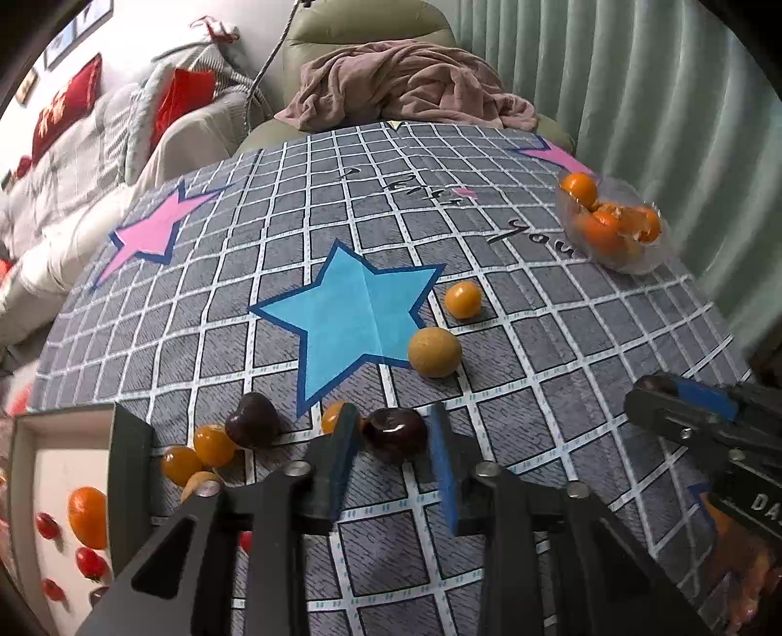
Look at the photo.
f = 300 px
teleop here, will the tan round fruit at (433, 350) fit between the pads at 42 millimetres open?
Answer: yes
Need depth of the dark cherry at (395, 433) from the camera.
Answer: about 123 millimetres
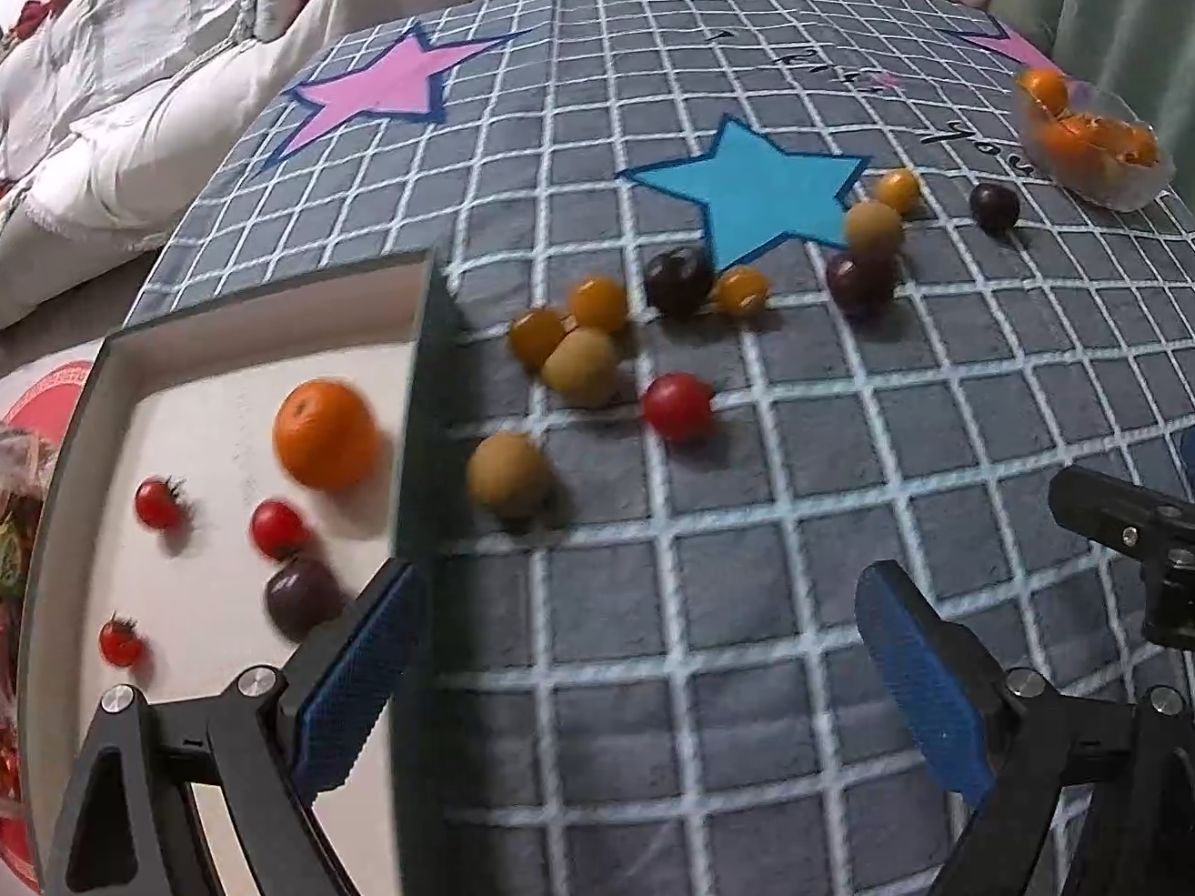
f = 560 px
teleop here, will the red cherry tomato at (678, 399) fit between the pads at 10 millimetres open?
Answer: no
Need depth of the grey checked cloth at (678, 761) from the camera.
Answer: about 134 millimetres
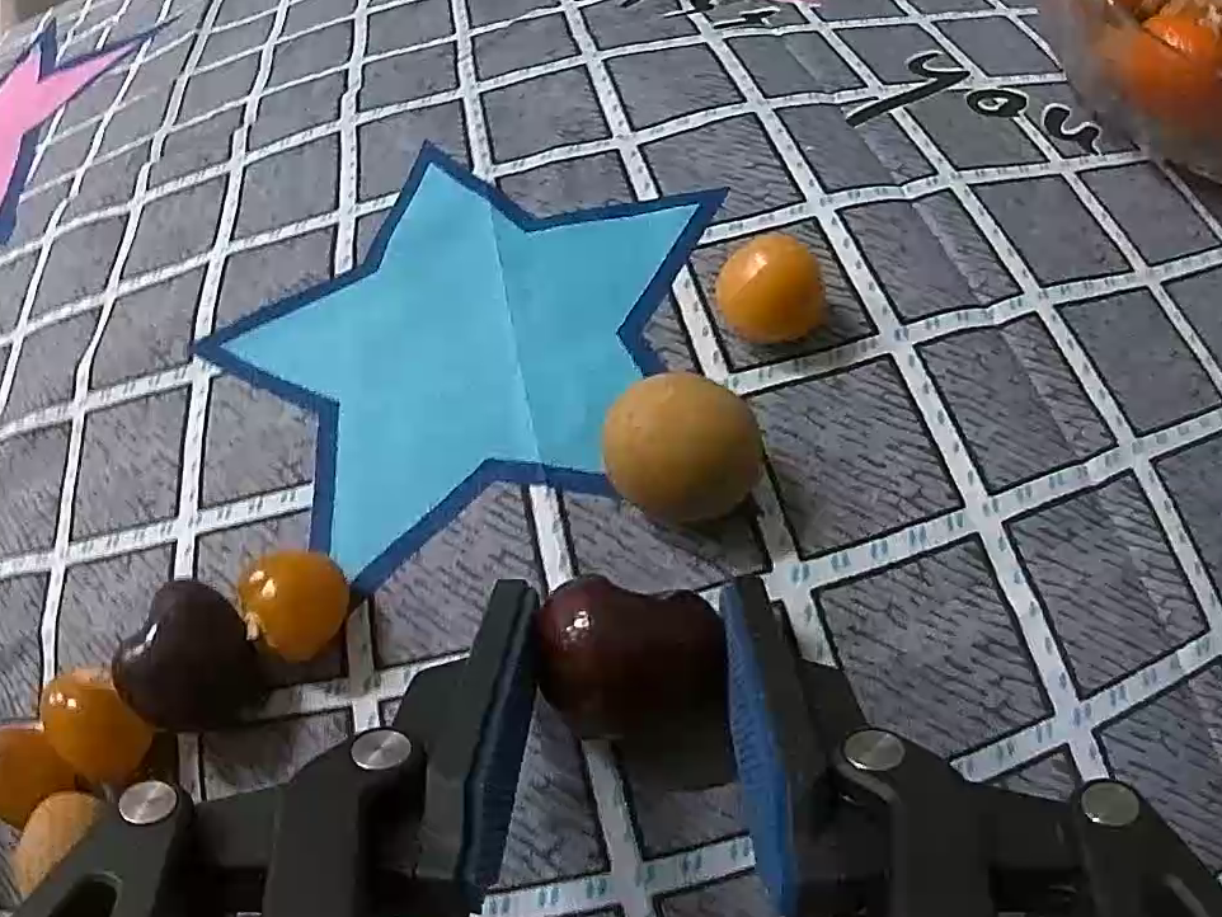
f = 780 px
Need depth of the tan round fruit at (682, 452) from the camera.
Answer: about 128 millimetres
